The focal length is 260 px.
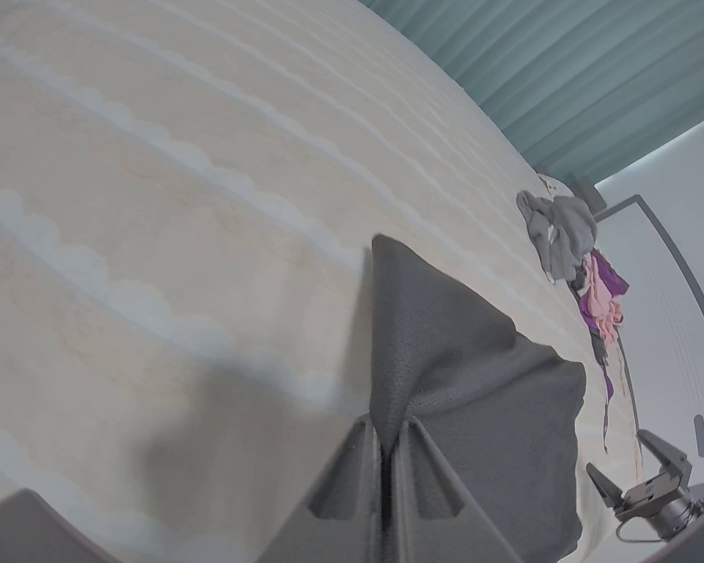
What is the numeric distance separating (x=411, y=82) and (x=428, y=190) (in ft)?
1.11

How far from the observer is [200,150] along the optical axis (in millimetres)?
126

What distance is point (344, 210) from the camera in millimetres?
166

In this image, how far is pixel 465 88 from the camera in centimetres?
113.3

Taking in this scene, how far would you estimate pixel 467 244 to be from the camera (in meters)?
0.24

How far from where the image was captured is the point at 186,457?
0.239 ft

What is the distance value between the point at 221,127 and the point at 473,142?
1.666ft

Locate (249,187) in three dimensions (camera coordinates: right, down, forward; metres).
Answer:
(-0.057, -0.051, 0.134)

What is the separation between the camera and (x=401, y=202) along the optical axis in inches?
8.11

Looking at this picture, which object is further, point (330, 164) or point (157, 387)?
point (330, 164)

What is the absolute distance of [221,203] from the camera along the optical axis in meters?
0.12

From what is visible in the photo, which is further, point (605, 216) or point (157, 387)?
point (605, 216)

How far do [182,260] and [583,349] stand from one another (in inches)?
24.10

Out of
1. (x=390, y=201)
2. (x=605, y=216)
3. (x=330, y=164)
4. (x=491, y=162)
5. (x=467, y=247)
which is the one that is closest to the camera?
(x=330, y=164)

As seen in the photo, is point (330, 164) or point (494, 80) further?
point (494, 80)

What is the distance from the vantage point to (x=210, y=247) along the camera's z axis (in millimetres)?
111

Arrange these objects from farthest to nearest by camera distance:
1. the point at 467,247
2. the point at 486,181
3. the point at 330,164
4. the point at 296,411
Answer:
1. the point at 486,181
2. the point at 467,247
3. the point at 330,164
4. the point at 296,411

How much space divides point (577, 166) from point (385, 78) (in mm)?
1696

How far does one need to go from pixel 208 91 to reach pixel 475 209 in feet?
0.98

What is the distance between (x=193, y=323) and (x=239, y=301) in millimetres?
21

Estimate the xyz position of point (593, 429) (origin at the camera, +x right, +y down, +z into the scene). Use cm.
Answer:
(40.1, 25.4, 28.6)

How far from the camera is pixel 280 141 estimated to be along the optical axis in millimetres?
161

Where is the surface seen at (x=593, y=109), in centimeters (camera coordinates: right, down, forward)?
(129.6, -98.7, 89.6)
